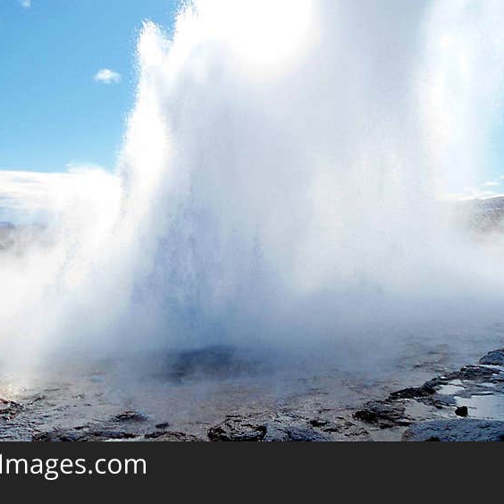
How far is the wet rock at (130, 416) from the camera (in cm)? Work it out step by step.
Edges: (112, 418), (147, 417)
Actual size ~ 38.9 cm
Apparent size = sqrt((147 - 112)**2 + (418 - 417)**2) = 35 px
Focal length ~ 560 px
Depth = focal length * actual size / apparent size = 560 * 38.9 / 35 = 622.4 cm
